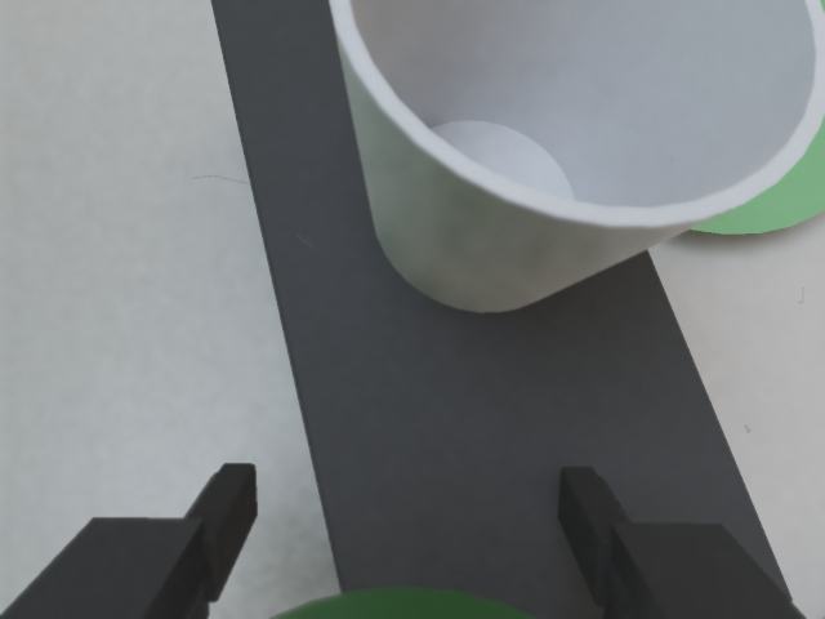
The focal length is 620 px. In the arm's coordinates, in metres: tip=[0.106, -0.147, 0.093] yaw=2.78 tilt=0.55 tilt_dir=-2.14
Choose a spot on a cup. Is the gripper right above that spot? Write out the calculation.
Cup: pixel (567, 129)
Going straight down, the gripper lands at: (406, 492)
Error right in the picture ≈ 0.042 m
Error up in the picture ≈ 0.096 m
Picture right, in the arm's axes = (cos(yaw), sin(yaw)) = (cos(2.78), sin(2.78)) = (-0.935, 0.354)
Picture up, in the arm's axes = (-sin(yaw), cos(yaw)) = (-0.354, -0.935)
Move = error right · picture right + error up · picture up = 0.042 · (-0.935, 0.354) + 0.096 · (-0.354, -0.935) = (-0.073, -0.075) m
Goal = tip + move = (0.106, -0.147) + (-0.073, -0.075) = (0.033, -0.222) m
Length of the move = √((-0.073)² + (-0.075)²) = 0.105 m
Lined up (within 0.02 m)? 0.105 ≥ 0.02, so no
